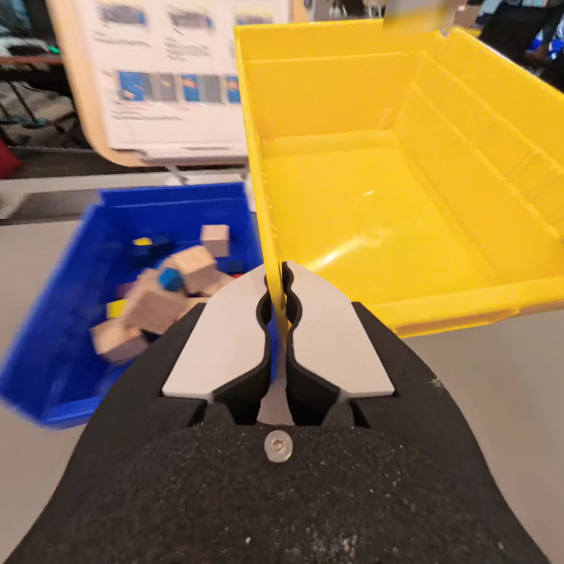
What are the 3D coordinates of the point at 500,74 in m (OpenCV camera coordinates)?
(0.176, -0.167, 0.191)

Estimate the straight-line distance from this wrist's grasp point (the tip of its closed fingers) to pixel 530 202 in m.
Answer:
0.20

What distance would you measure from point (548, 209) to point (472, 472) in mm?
214

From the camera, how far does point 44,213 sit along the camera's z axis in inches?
18.19

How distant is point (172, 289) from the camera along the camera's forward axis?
284 millimetres

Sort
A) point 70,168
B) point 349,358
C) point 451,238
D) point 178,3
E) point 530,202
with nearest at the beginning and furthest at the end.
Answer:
point 349,358, point 530,202, point 451,238, point 178,3, point 70,168

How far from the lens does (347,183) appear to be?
269mm

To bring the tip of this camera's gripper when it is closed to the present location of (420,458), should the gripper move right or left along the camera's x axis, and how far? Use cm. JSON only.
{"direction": "right", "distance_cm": 2.9}

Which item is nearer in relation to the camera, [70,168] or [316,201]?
[316,201]

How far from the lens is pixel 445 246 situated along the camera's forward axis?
0.23 metres

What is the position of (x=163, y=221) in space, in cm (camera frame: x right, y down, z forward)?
(-19.6, -10.0, 39.1)

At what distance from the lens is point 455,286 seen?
0.21m

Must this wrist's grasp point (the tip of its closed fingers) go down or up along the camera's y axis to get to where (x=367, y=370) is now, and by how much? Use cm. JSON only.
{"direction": "down", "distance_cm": 3.5}

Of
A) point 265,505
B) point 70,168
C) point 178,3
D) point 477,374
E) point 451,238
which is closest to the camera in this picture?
point 265,505

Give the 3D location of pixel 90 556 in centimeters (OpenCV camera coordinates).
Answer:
(-3.0, 4.2, 3.6)

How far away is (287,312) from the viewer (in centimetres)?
10.7

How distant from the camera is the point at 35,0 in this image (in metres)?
1.95

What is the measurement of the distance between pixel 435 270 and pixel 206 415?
228mm

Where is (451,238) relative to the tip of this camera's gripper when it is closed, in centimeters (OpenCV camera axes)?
(16.8, -3.3, 8.9)

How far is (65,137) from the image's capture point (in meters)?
2.30

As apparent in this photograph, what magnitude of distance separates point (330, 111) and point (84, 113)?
349 millimetres

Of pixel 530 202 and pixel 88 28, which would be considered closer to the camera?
pixel 530 202

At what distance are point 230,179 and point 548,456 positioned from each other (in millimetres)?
670

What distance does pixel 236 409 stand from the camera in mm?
71

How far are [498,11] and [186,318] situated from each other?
290.3cm

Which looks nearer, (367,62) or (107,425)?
(107,425)

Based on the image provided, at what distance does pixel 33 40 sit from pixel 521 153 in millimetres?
3229
